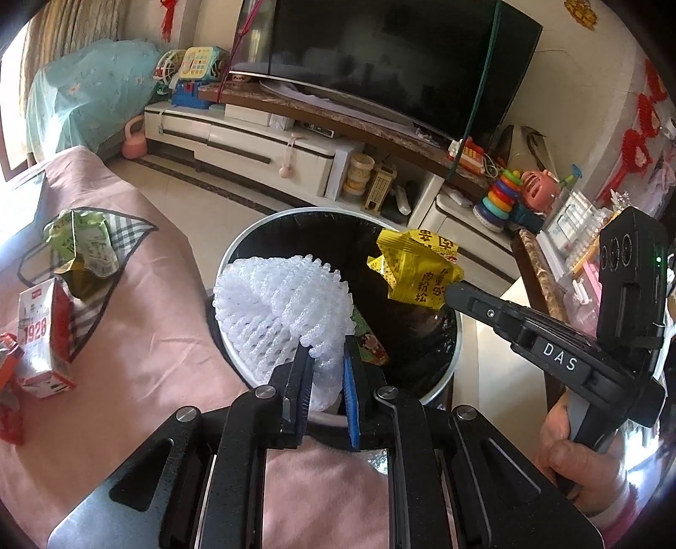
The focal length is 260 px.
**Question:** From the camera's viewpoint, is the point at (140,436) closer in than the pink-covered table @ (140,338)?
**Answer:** Yes.

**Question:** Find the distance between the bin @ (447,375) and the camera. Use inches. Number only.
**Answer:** 6.4

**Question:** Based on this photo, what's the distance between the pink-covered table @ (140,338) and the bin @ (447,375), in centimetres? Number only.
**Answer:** 22.3

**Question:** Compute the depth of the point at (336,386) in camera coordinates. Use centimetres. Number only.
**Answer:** 11.6

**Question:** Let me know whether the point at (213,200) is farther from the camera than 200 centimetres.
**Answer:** No.

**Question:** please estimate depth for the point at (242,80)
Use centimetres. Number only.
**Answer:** 96.8

